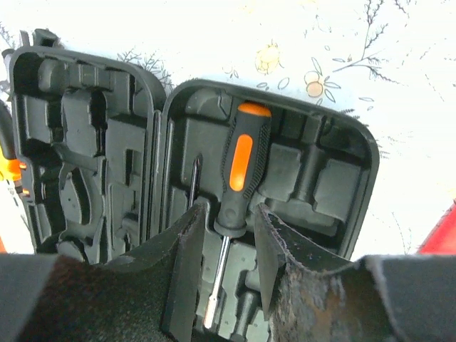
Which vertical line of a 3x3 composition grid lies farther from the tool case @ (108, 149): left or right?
Right.
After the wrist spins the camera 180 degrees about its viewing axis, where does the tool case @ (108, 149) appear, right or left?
Right.
